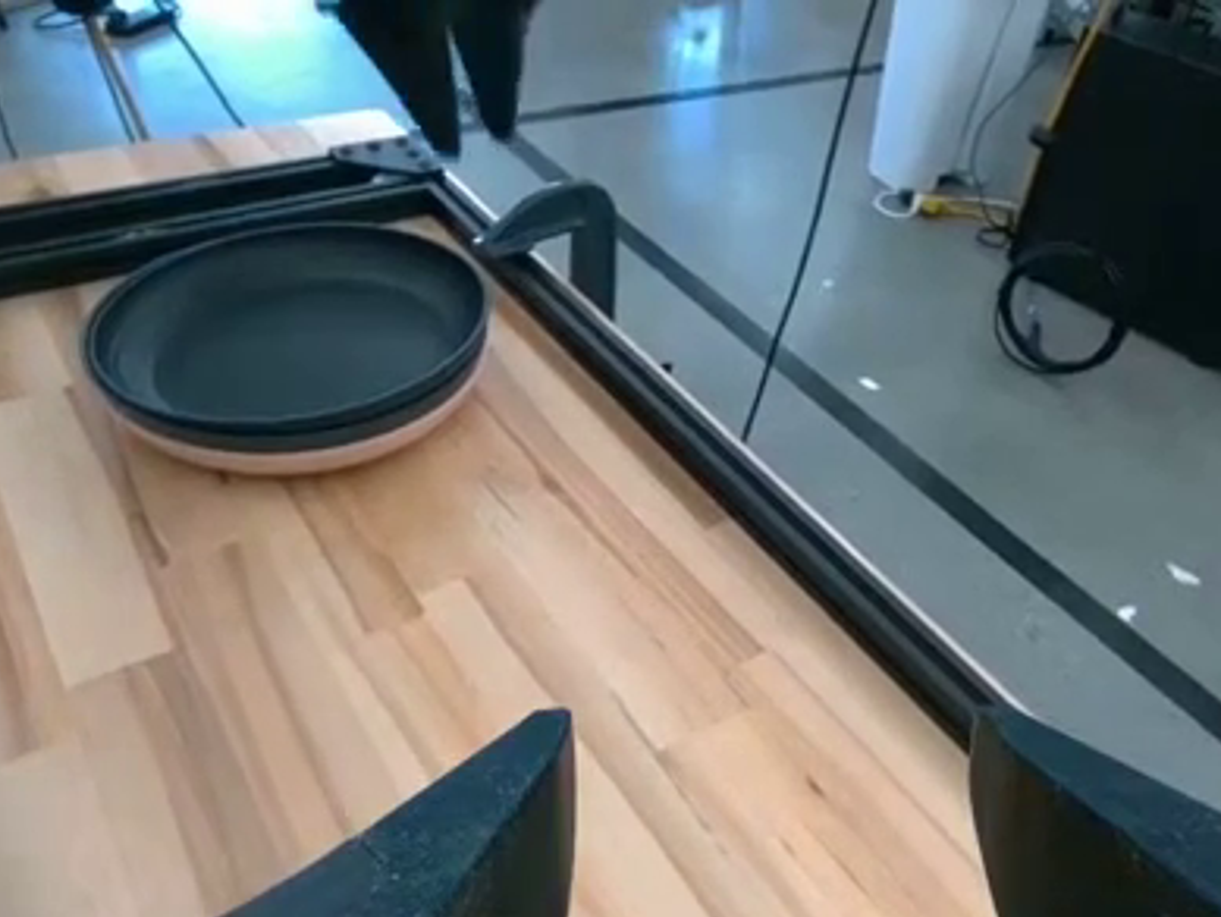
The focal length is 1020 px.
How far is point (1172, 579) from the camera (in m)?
1.828
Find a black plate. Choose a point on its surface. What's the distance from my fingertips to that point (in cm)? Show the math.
Where the fingertips would meet: at (790, 742), depth ≈ 10.9 cm
Black plate: at (290, 321), depth ≈ 56.2 cm
Forward = object depth - fingertip depth = 56.2 - 10.9 = 45.3 cm
Right of the fingertips ≈ -23.2 cm
Down from the fingertips ≈ -15.5 cm
Total distance = √(forward² + right² + down²) = √(45.3² + (-23.2)² + (-15.5)²) = 53.2 cm
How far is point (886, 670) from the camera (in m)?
0.449
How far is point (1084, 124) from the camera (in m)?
2.208
